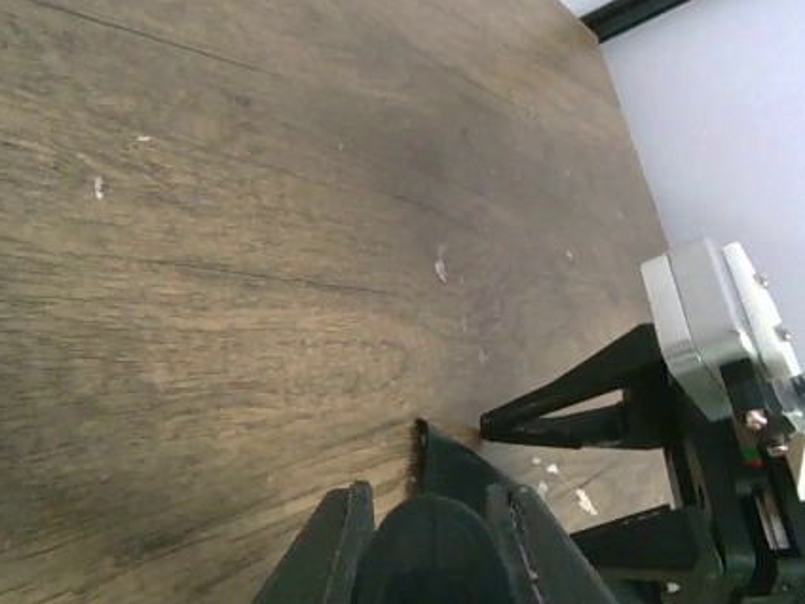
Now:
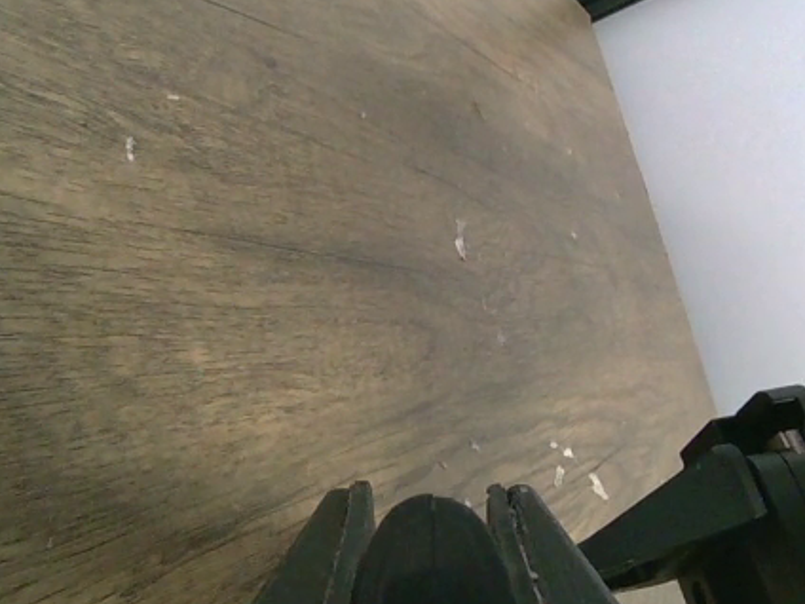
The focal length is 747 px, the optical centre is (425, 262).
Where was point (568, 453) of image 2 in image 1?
[553, 468]
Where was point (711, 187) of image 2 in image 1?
[721, 203]
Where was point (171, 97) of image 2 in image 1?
[142, 139]
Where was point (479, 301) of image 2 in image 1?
[459, 321]
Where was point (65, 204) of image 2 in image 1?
[34, 240]
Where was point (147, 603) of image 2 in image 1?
[99, 601]
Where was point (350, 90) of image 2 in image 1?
[327, 123]
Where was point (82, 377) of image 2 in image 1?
[44, 395]
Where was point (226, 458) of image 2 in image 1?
[184, 471]
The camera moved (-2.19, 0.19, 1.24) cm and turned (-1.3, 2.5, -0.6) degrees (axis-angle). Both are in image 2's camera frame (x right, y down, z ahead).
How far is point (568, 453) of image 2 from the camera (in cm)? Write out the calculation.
Match in image 1: (553, 468)
Lens distortion: small
Without the rotation = (553, 468) rotated by (1.3, -2.5, 0.6) degrees = (517, 450)
Shift in x = 517 - 568 = -51 px
Pixels from centre = 517 - 425 = 92 px
Depth = (focal length · move right - pixels from centre · move ahead) / shift = (747 · (-2.19) - 92 · 1.24) / (-51) = (-1635.93 - 114.08) / (-51) = -1750.01 / (-51) = 34.3 cm
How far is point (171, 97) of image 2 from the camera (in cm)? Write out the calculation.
Match in image 1: (142, 139)
Lens distortion: small
Without the rotation = (142, 139) rotated by (1.3, -2.5, 0.6) degrees = (104, 116)
Shift in x = 104 - 171 = -67 px
Pixels from centre = 104 - 425 = -321 px
Depth = (focal length · move right - pixels from centre · move ahead) / shift = (747 · (-2.19) - (-321) · 1.24) / (-67) = (-1635.93 - (-398.04)) / (-67) = -1237.89 / (-67) = 18.5 cm
